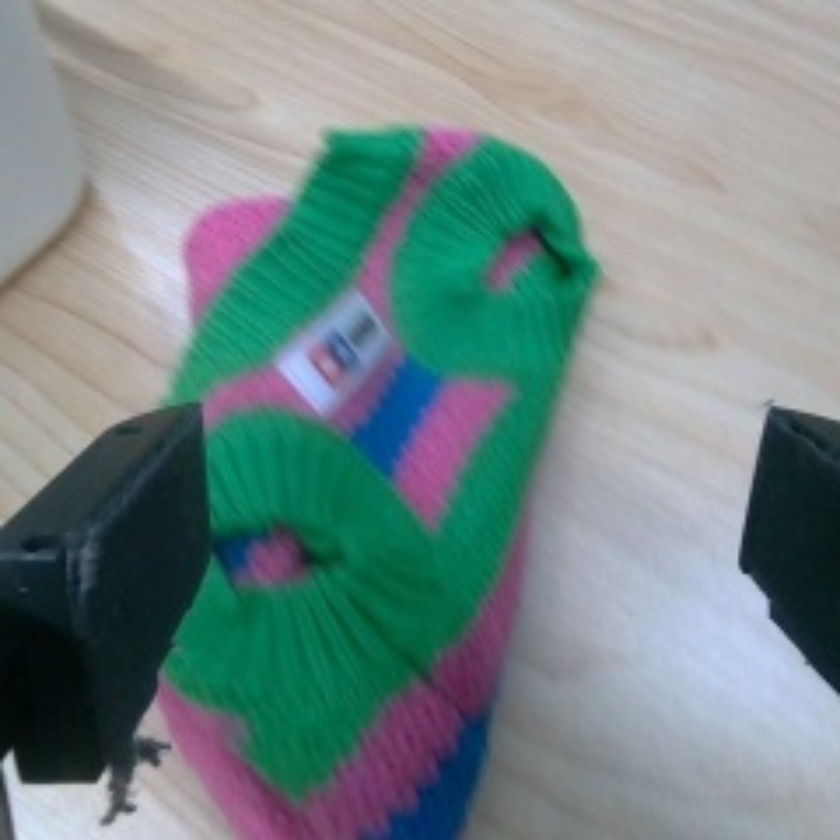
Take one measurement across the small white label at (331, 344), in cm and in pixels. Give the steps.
True size ≈ 1.7 cm
Opposite edges: (312, 323), (364, 380)
Size in the image = √((364 − 312)² + (380 − 323)²) = 77 px
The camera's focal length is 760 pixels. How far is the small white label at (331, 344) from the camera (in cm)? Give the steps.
Depth = focal length × true size / size in the image = 760 × 1.7 / 77 = 16.8 cm
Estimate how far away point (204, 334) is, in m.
0.167
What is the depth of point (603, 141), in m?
0.258
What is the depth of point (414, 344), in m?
0.187
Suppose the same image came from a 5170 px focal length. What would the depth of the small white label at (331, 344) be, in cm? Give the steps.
Depth = focal length × true size / size in the image = 5170 × 1.7 / 77 = 114.1 cm
